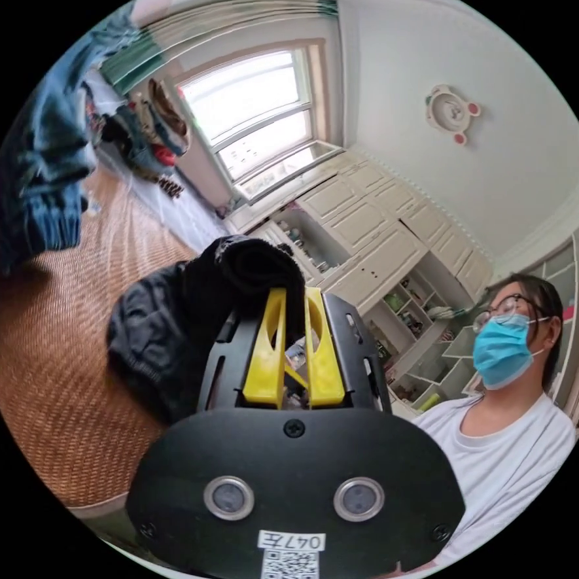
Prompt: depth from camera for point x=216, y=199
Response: Its depth is about 2.61 metres.

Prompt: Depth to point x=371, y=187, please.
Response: About 2.42 metres from the camera.

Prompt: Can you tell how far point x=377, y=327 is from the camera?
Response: Its depth is about 2.56 metres.

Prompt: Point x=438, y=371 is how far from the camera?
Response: About 2.07 metres.

